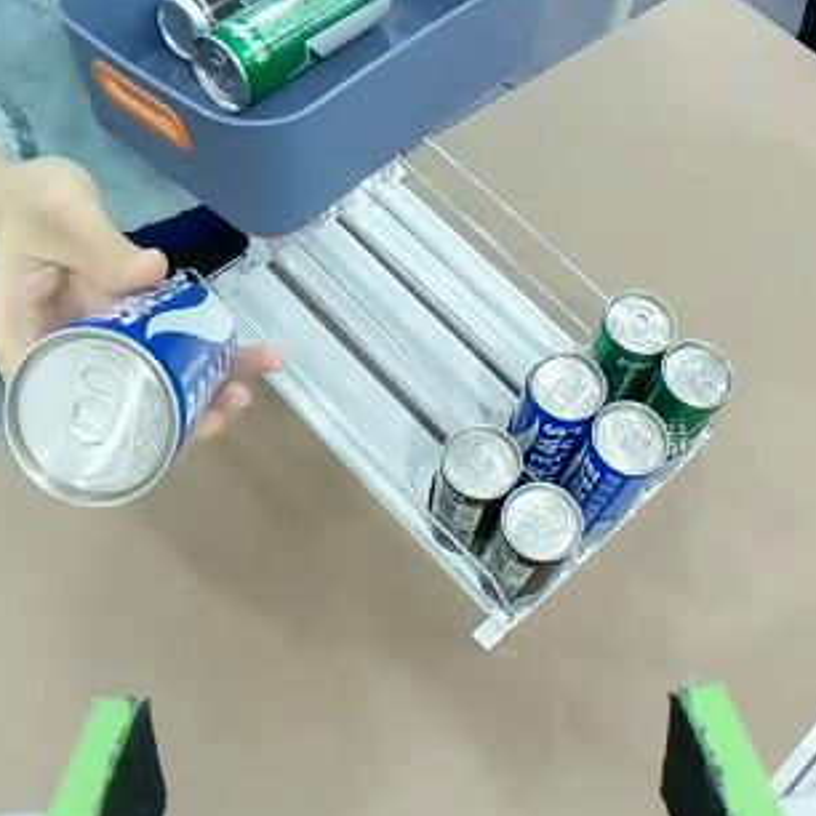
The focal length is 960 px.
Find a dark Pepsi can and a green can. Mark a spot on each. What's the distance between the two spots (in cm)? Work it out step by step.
Dark Pepsi can: pixel (628, 449), depth ≈ 59.4 cm
Green can: pixel (638, 324), depth ≈ 63.7 cm
Difference across the image ≈ 8.5 cm
Depth difference = 63.7 − 59.4 = 4.3 cm
Total distance = √(difference across the image² + depth difference²) = √(8.5² + 4.3²) = 9.5 cm
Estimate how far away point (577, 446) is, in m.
0.636
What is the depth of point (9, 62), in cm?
62.7
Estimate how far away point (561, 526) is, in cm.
58.7
